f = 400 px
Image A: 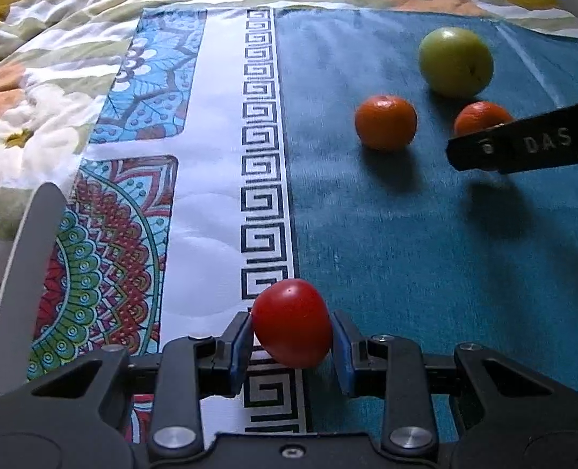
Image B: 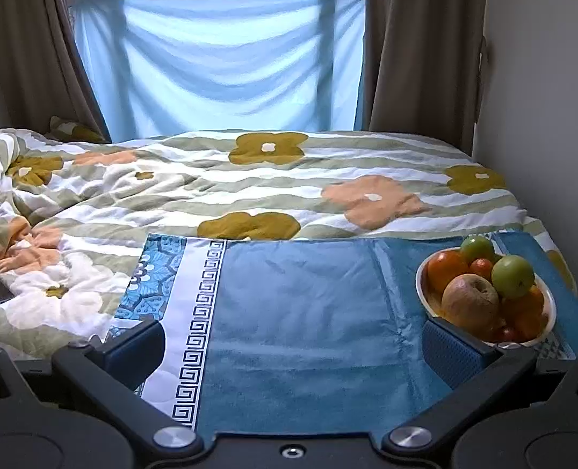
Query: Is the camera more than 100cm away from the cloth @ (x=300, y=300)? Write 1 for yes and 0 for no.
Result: 0
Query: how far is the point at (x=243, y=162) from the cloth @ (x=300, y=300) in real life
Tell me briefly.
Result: It's about 88.9cm.
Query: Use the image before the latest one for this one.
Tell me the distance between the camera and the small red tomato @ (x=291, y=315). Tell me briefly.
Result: Close to 13.4cm.
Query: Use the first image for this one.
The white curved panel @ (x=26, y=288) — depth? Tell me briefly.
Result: About 15.6cm.
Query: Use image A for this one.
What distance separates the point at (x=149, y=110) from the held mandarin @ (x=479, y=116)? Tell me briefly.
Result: Estimated: 20.9cm.
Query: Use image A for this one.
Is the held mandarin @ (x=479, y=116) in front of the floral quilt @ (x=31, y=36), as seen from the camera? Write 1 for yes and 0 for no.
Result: 1
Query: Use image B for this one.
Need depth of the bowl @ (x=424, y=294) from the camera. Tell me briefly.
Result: The camera is 47.8cm from the bowl @ (x=424, y=294).
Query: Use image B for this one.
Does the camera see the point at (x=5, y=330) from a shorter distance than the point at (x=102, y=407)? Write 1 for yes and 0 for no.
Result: 0
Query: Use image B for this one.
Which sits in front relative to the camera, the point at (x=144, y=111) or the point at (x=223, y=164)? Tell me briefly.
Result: The point at (x=223, y=164) is closest.
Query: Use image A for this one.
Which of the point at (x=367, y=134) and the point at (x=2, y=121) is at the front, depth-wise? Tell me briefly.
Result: The point at (x=367, y=134) is the nearer one.
